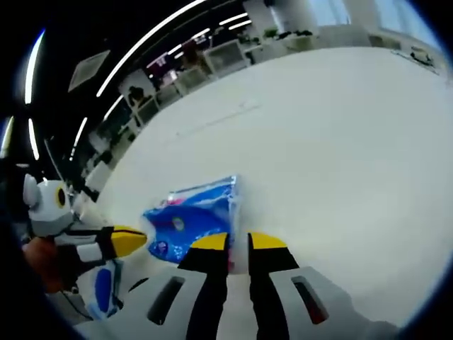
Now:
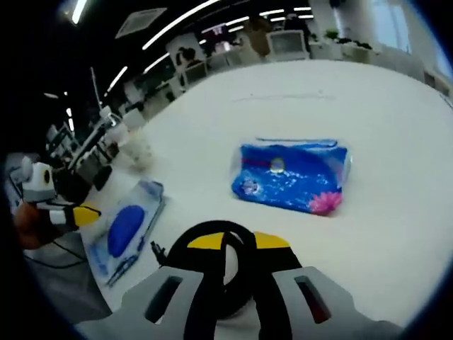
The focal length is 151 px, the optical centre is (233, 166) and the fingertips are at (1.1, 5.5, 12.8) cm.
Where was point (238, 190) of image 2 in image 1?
[155, 253]
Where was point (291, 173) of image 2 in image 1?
[190, 229]
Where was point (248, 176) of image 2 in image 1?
[160, 239]
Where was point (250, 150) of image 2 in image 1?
[151, 216]
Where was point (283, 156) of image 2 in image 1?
[179, 214]
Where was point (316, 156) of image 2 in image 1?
[206, 209]
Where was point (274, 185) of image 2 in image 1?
[180, 243]
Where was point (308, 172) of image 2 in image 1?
[203, 226]
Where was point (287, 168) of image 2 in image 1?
[186, 225]
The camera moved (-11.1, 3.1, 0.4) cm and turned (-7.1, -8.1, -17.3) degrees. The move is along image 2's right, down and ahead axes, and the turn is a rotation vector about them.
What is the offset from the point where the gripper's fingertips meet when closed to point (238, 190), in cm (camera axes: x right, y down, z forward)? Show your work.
In image 1: (155, 253)
Lens distortion: too large to triangulate
Depth ≈ 17.7 cm
Right of the camera = (x - centre x) × depth / focal length = (238 - 233) × 17.7 / 151 = 0.6 cm
Down from the camera = (y - centre y) × depth / focal length = (190 - 166) × 17.7 / 151 = 2.8 cm
Offset = (right, down, depth) - fingertips = (0.6, 2.8, 17.7) - (1.1, 5.5, 12.8) = (-0.5, -2.7, 4.9) cm
Would the fingertips close on that exact spot? no
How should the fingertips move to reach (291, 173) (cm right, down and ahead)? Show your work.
In image 1: (190, 229)
Lens distortion: too large to triangulate
Depth ≈ 16.8 cm
Right of the camera ≈ 6.8 cm
Down from the camera ≈ 0.9 cm
Offset = (right, down, depth) - fingertips = (6.8, 0.9, 16.8) - (1.1, 5.5, 12.8) = (5.7, -4.6, 4.0) cm
Would the fingertips close on that exact spot? no
